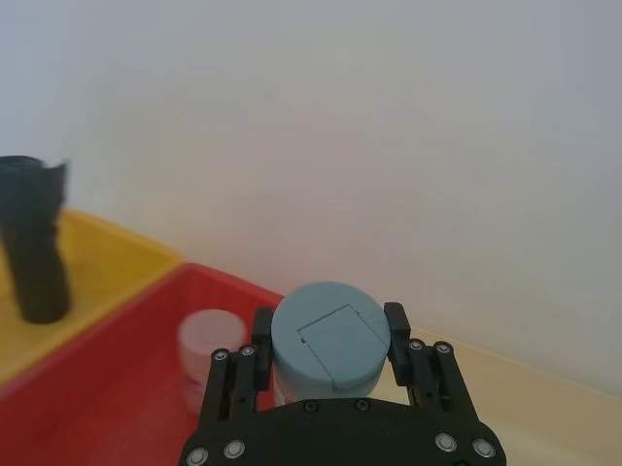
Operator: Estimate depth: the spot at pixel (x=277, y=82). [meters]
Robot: about 0.327 m
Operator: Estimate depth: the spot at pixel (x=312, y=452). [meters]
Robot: about 0.095 m
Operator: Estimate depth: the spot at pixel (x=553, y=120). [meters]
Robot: about 0.251 m
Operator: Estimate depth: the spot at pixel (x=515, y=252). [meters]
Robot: about 0.295 m
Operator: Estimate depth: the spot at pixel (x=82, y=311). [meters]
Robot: about 0.346 m
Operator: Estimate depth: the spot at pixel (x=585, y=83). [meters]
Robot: about 0.236 m
